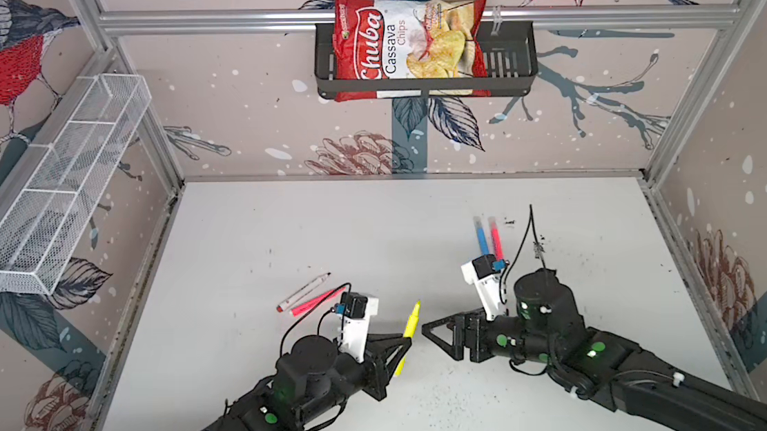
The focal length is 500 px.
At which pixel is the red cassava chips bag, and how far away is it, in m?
(377, 36), 0.890 m
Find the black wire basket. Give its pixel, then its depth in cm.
(511, 49), 96.1 cm
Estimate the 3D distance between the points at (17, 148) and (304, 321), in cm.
56.2
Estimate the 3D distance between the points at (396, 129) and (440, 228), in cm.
25.7
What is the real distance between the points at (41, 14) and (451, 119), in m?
0.804
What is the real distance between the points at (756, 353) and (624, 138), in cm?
53.2
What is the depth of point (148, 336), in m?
0.980
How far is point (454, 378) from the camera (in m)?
0.910
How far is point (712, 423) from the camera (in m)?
0.488
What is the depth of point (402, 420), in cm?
86.0
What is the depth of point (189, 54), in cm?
102.1
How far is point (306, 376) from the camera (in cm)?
58.9
